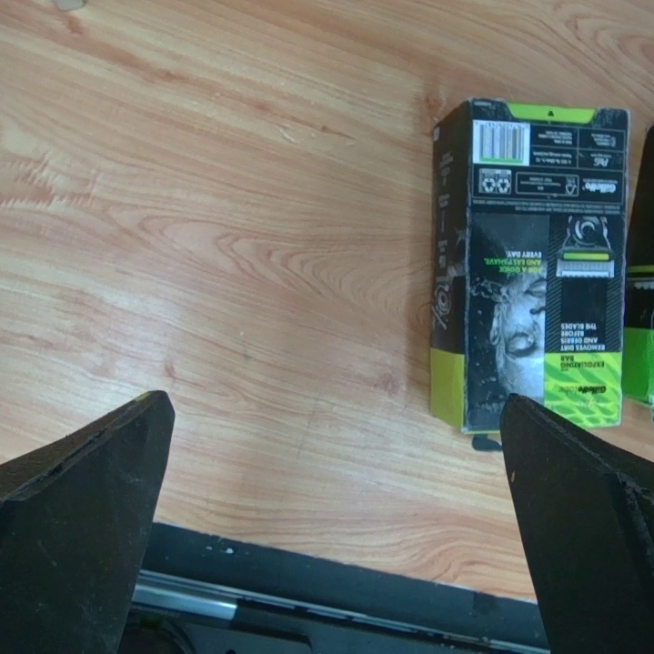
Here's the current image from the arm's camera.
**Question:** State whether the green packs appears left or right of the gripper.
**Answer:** right

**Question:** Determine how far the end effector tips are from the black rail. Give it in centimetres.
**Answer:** approximately 25.9 centimeters

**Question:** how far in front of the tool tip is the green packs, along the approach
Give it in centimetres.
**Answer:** approximately 15.7 centimeters

